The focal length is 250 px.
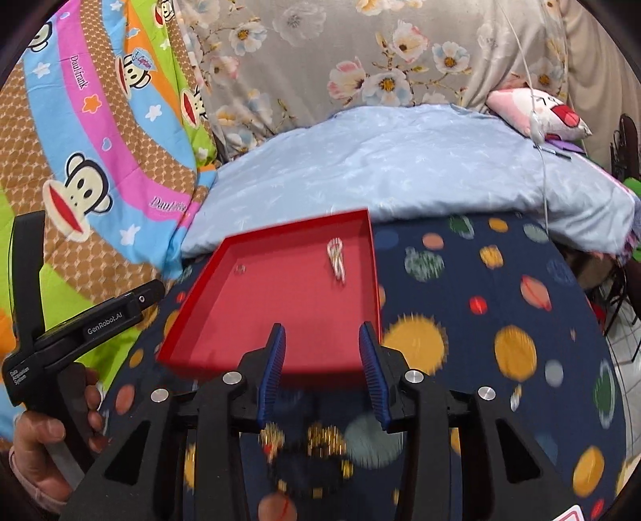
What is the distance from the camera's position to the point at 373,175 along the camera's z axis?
0.47 metres

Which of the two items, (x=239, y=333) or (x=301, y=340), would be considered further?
(x=239, y=333)

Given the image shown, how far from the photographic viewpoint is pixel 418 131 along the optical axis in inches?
27.94

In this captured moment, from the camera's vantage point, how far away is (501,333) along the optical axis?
0.20m

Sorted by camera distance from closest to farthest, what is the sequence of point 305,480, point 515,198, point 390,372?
point 390,372
point 305,480
point 515,198

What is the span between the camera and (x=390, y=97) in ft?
2.86

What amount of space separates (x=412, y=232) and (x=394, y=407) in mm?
331

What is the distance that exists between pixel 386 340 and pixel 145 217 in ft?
1.97

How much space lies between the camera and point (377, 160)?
1.779 ft

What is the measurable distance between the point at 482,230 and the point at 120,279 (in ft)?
2.18

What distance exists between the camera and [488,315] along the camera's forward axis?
219mm

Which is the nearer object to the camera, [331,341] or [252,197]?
[331,341]

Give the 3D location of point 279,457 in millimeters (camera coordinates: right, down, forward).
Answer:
(-37, 165, 170)

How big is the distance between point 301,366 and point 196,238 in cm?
37.4

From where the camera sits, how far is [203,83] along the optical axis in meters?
0.76

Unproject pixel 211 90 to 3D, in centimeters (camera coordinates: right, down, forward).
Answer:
(-51.5, -83.7, 84.9)

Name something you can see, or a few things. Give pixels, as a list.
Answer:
- pink plush toy (540, 109)

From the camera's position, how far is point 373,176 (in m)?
0.47
